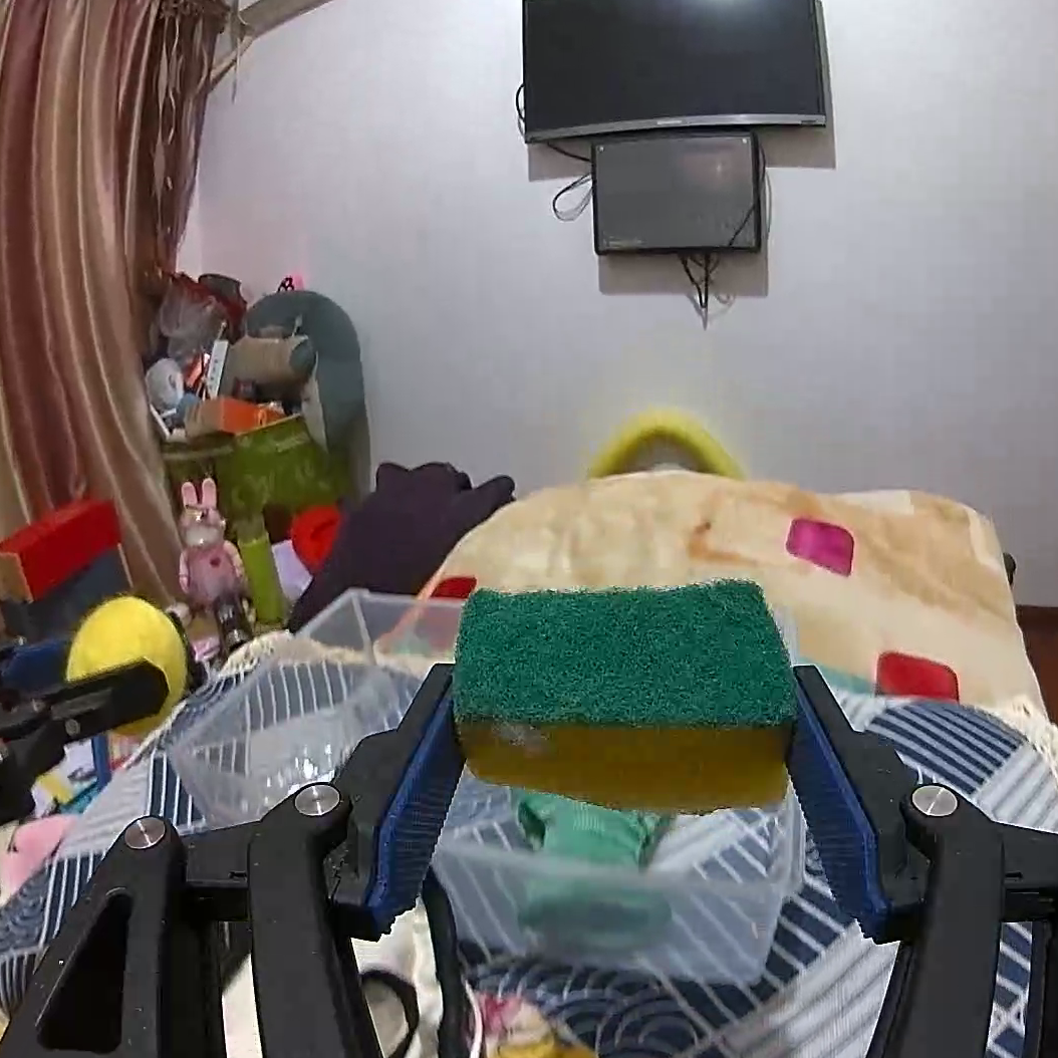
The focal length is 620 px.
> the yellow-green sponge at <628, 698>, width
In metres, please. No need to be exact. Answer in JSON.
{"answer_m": 0.06}
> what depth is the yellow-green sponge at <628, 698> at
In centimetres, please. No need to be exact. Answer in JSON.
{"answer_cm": 10}
